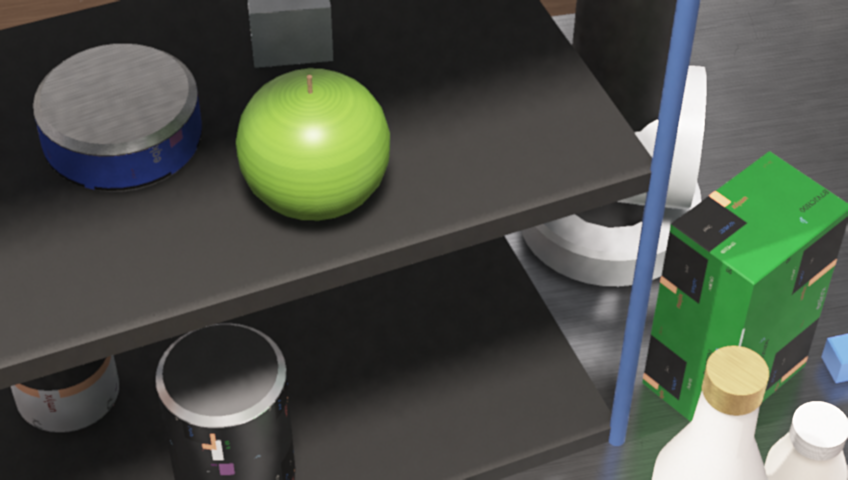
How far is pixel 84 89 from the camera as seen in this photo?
2.744 ft

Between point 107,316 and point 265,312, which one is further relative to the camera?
point 265,312

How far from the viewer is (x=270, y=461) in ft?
3.06

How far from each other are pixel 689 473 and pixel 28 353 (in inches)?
13.25

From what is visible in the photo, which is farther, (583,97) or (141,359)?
(141,359)

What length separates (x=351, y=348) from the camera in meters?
1.06

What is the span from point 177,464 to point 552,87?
311mm

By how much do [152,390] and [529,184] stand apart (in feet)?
1.08

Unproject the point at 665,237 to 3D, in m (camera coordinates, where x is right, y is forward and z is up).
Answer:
(0.167, 1.103, 0.002)

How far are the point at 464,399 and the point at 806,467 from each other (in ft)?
0.79

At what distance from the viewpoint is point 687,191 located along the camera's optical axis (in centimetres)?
105.7

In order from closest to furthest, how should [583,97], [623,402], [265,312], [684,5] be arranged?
[684,5] → [583,97] → [623,402] → [265,312]

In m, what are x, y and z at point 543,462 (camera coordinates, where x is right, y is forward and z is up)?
(0.076, 1.017, -0.141)

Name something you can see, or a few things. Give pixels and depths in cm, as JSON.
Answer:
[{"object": "block", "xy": [290, 31], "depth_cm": 88.4}, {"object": "can", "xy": [226, 406], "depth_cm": 89.4}]

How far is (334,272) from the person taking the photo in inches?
31.63

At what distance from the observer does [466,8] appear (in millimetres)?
937

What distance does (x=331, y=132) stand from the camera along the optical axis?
2.535 ft

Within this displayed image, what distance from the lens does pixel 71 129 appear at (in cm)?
81.6
